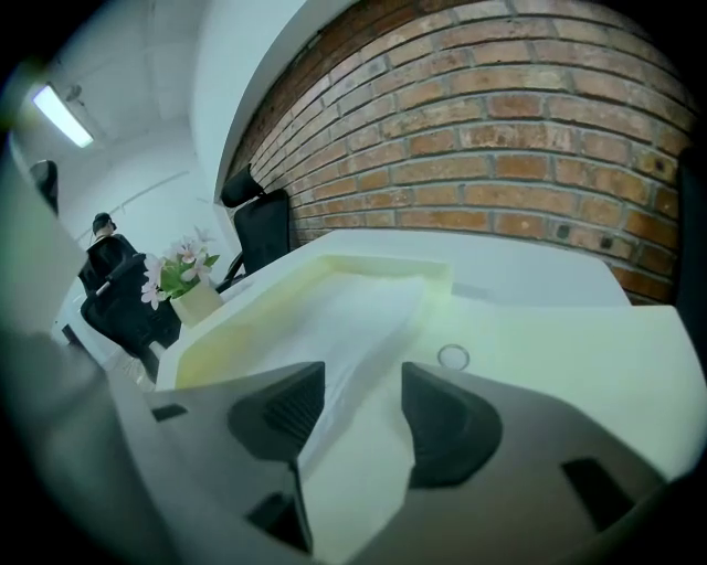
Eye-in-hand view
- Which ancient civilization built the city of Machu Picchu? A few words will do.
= The Inca civilization
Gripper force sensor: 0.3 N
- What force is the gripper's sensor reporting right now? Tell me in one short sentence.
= The gripper's force sensor reads 0.3 N.
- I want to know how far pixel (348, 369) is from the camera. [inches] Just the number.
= 6.0
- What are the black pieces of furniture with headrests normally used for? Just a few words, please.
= Sitting on
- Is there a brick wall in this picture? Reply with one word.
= Yes
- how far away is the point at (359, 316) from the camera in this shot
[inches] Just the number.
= 8.2
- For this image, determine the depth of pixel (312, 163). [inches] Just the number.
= 21.8
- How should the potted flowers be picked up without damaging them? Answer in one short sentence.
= Grip the pot gently and keep it upright, without squeezing the petals.
